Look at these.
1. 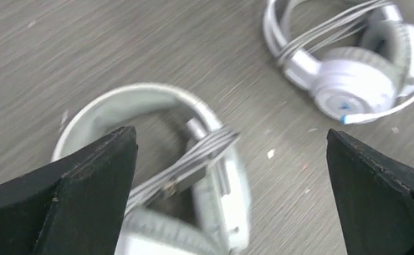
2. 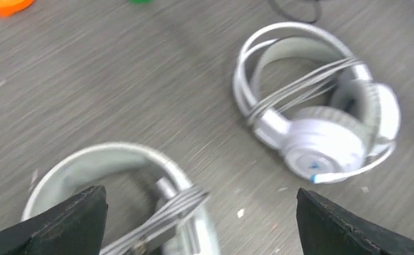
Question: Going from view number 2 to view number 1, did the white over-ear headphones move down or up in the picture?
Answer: up

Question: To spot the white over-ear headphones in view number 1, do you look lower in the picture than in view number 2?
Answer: no

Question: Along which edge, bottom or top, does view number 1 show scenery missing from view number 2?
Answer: bottom

